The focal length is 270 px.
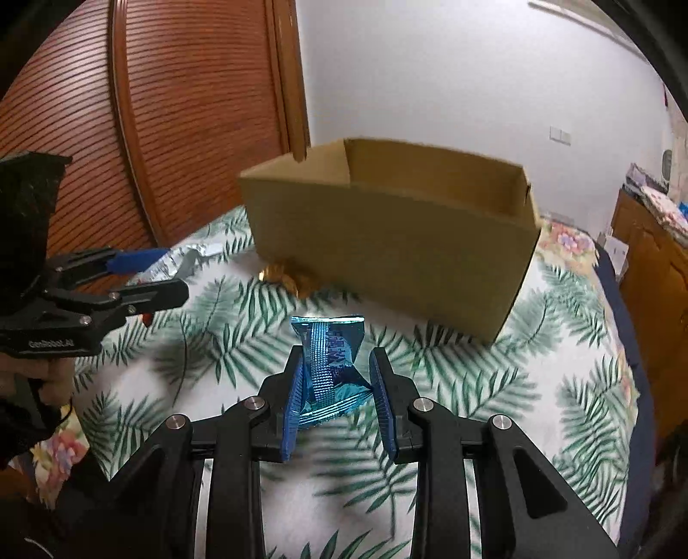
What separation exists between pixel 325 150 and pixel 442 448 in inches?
16.86

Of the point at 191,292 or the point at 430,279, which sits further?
the point at 191,292

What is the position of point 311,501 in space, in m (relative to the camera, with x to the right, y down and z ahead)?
(-0.017, 0.142, 0.131)

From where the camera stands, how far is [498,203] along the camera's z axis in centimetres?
33.4

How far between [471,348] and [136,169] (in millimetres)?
889

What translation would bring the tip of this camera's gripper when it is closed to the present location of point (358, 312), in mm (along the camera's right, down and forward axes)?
(21, -9, 137)

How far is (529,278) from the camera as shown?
0.284 meters

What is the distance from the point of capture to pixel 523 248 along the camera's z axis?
15.1cm

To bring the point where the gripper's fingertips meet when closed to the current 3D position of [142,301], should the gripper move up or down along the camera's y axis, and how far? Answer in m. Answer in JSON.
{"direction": "up", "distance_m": 0.027}

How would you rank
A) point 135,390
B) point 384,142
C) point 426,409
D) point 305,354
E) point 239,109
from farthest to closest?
point 239,109
point 384,142
point 135,390
point 305,354
point 426,409

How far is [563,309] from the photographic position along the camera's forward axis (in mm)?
234

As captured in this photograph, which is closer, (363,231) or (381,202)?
(381,202)

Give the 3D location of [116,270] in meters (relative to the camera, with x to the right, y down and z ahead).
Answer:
(-0.182, -0.012, 0.163)

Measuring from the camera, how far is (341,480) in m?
0.143

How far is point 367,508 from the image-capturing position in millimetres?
125

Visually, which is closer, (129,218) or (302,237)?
(302,237)

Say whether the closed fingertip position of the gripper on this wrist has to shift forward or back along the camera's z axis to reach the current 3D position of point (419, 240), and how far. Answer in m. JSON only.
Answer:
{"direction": "forward", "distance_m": 0.070}

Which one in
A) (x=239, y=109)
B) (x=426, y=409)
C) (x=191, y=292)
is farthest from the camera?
(x=239, y=109)

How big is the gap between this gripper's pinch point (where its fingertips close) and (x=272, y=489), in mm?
113

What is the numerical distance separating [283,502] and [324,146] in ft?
1.476

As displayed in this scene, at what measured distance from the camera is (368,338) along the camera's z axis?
0.239m

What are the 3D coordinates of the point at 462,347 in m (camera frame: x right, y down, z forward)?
(0.115, 0.057, 0.220)

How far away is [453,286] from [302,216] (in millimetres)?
157

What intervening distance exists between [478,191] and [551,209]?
181.1 centimetres

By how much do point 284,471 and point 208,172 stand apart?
94.8 cm

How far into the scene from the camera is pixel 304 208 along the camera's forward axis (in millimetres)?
247

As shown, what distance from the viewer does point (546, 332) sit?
216mm
